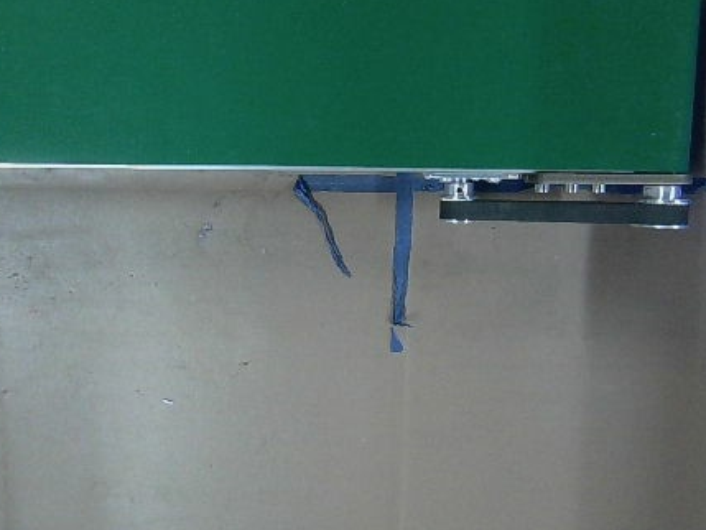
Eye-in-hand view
The z-distance from the camera to the surface at (668, 68) is 38.6 centimetres.
The z-distance from the camera to the surface at (246, 18) is 37.2 centimetres.
The z-distance from the camera to the surface at (114, 167) is 37.4 centimetres.
